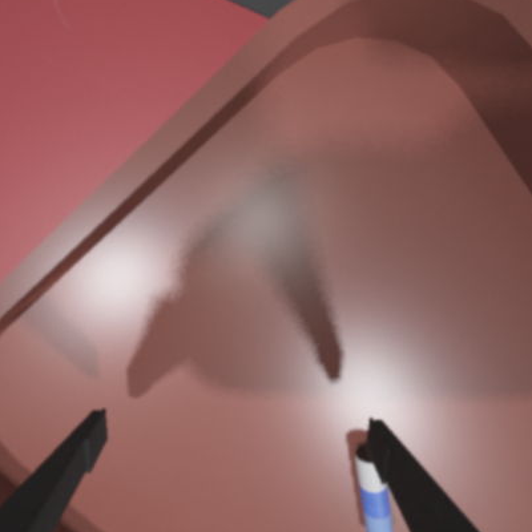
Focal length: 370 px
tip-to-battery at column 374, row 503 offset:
right: 0.053 m, down: 0.040 m, forward: 0.009 m
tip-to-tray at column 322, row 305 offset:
right: 0.031 m, up: 0.038 m, forward: 0.018 m
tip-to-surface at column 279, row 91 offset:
right: 0.013 m, up: 0.109 m, forward: 0.017 m
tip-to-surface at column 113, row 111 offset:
left: 0.041 m, up: 0.104 m, forward: 0.020 m
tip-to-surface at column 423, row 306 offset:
right: 0.067 m, up: 0.038 m, forward: 0.019 m
